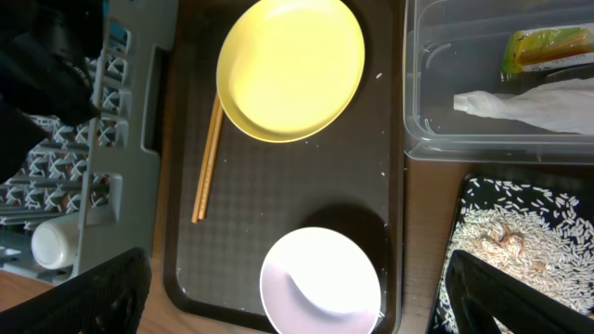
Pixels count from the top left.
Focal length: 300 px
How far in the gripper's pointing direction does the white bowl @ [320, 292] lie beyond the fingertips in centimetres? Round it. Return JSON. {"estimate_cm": 17}
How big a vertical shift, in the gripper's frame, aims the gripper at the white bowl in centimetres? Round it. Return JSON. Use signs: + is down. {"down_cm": 19}
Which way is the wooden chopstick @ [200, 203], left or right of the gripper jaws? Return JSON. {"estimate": "left"}
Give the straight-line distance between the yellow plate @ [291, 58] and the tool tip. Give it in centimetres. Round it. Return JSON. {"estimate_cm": 32}
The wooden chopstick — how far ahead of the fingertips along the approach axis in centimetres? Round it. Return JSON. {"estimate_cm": 26}
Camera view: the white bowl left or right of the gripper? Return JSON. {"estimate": "right"}
